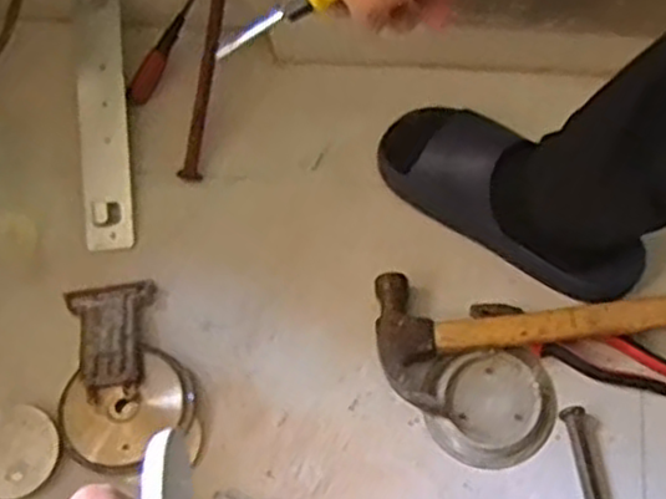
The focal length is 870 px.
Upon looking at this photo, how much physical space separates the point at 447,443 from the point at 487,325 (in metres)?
0.11

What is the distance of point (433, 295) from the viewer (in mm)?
845

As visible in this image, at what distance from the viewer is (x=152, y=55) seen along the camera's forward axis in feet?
3.04

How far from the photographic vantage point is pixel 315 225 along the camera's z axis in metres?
0.89

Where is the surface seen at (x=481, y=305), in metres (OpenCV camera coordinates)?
(0.141, 0.054, 0.822)

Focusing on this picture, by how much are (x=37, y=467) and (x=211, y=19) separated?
477mm

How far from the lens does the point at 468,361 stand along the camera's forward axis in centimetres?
80.2

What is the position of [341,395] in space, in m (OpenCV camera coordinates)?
(0.009, 0.137, 0.813)

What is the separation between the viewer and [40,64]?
0.98m

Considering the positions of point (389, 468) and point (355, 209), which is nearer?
point (389, 468)

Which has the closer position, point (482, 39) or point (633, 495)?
point (633, 495)

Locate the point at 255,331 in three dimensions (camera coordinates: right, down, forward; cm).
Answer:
(-7.2, 7.9, 82.8)

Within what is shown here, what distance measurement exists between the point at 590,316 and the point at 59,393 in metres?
0.50

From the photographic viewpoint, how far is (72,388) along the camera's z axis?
0.82 metres

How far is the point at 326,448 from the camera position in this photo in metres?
0.80

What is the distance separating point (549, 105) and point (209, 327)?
0.42m

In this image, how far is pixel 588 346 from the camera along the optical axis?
31.51 inches

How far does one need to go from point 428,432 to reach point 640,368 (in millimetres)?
206

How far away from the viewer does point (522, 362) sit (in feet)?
2.63

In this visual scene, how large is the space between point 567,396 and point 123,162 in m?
0.50

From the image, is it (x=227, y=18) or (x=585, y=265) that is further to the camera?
(x=227, y=18)
